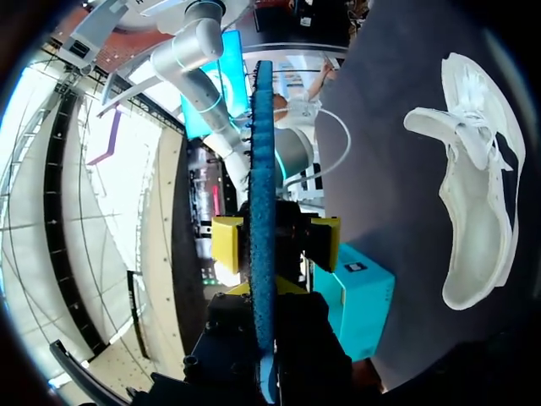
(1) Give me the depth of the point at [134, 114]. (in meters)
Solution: 3.37 m.
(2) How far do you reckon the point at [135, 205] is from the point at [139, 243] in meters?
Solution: It comes to 1.07 m.
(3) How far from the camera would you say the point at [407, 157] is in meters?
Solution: The depth is 0.27 m.
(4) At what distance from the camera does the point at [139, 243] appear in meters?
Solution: Estimated at 4.09 m.
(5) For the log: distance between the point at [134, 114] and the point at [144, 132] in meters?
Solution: Estimated: 0.68 m.
